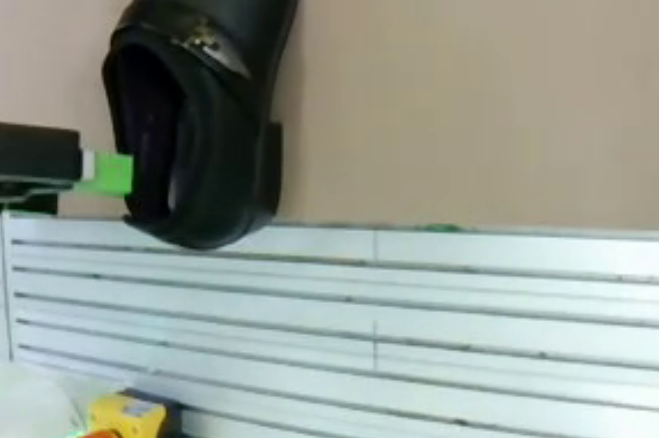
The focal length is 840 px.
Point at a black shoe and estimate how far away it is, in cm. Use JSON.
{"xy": [192, 63], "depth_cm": 45.4}
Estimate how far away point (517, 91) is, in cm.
44.0
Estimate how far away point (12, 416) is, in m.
0.814
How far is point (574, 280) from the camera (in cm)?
57.3
